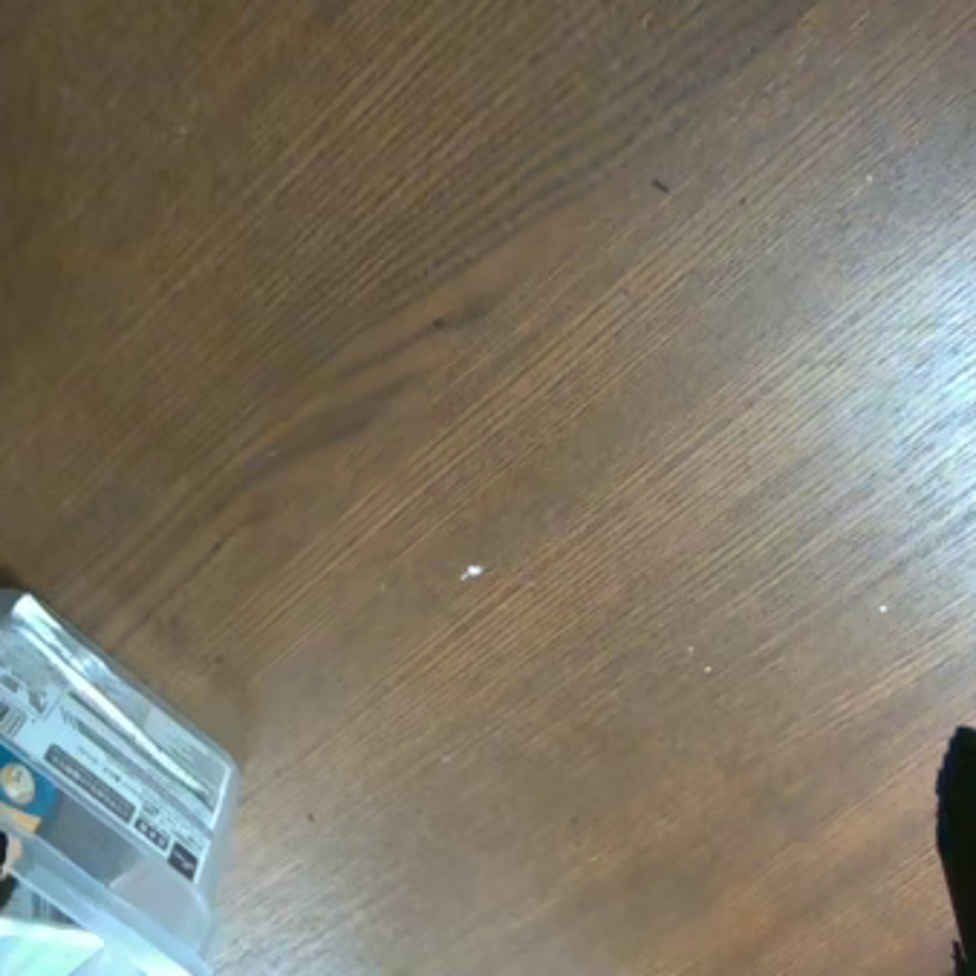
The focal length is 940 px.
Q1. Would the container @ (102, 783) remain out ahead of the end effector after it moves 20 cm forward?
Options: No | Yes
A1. No

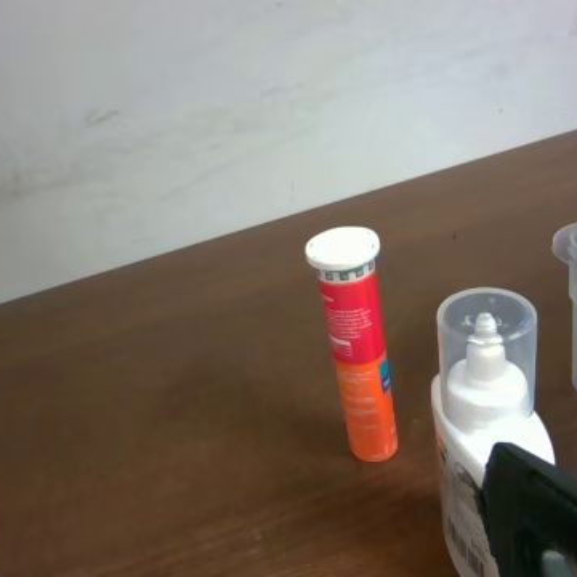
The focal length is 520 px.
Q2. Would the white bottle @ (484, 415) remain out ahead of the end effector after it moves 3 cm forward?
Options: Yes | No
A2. Yes

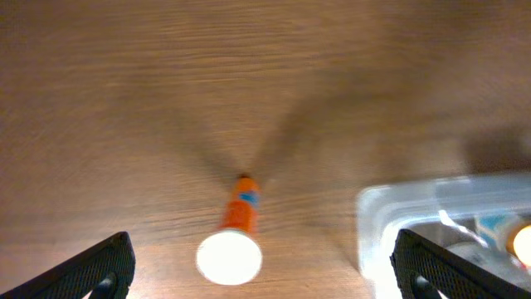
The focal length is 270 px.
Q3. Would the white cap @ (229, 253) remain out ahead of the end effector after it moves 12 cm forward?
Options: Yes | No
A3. No

